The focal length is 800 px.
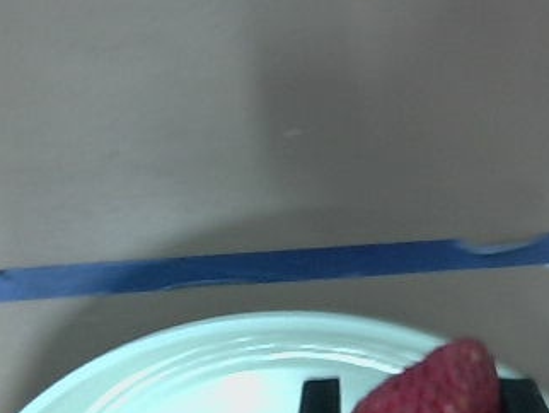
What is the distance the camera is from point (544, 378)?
232 mm

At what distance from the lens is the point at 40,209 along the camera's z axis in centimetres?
22.3

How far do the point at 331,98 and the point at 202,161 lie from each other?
3.8cm

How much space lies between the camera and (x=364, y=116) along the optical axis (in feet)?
0.679

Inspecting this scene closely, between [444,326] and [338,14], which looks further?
[444,326]

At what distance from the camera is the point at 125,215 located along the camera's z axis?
0.222m

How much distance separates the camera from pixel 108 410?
0.759 ft

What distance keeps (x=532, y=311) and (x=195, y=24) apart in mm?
122

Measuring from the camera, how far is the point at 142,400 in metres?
0.231

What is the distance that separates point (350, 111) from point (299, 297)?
0.056 meters

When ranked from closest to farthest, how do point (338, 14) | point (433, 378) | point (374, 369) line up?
point (433, 378)
point (338, 14)
point (374, 369)

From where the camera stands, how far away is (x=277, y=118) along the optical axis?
209 mm

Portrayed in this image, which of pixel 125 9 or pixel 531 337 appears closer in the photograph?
pixel 125 9

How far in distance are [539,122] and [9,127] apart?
0.138 metres

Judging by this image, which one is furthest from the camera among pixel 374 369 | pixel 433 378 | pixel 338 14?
pixel 374 369

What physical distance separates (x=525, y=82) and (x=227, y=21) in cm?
7.7

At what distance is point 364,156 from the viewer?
21.1cm

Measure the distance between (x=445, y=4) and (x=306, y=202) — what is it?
0.063 metres

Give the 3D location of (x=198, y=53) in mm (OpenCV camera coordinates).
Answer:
(-19, -38, 205)

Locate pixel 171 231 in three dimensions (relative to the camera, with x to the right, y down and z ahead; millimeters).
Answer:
(-28, 7, 223)

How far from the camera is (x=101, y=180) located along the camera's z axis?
0.219m

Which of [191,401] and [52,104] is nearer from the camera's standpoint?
[52,104]

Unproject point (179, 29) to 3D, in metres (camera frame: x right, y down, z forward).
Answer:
(-0.023, -0.044, 0.203)
